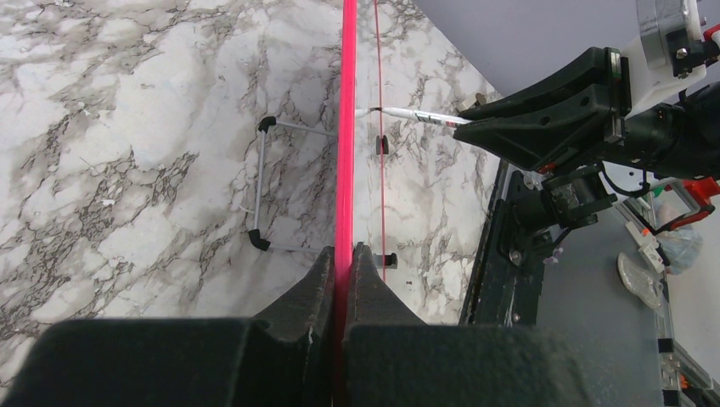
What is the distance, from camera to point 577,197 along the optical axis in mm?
523

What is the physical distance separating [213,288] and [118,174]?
0.434 ft

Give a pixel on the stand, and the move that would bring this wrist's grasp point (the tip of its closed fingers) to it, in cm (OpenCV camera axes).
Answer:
[259,182], offset (-10.4, -4.6, 24.4)

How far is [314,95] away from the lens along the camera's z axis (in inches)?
19.08

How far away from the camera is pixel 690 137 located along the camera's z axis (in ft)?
0.924

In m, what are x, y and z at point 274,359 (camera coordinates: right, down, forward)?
(-0.010, 0.018, 0.042)

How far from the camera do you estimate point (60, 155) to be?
0.999ft

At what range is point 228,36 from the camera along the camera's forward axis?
1.445 feet

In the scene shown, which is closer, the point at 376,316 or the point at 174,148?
the point at 376,316

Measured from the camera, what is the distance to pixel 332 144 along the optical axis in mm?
473

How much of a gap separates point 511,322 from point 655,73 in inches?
15.80

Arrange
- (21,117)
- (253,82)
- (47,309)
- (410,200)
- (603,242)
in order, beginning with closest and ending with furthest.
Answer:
1. (47,309)
2. (21,117)
3. (253,82)
4. (410,200)
5. (603,242)

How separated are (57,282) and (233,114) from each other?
0.743 ft

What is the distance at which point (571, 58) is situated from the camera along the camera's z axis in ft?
2.327

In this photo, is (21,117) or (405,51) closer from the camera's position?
(21,117)

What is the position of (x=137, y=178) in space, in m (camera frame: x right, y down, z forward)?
(-0.205, -0.027, 0.331)

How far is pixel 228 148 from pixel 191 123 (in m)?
0.044

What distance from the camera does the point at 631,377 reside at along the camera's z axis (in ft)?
2.206
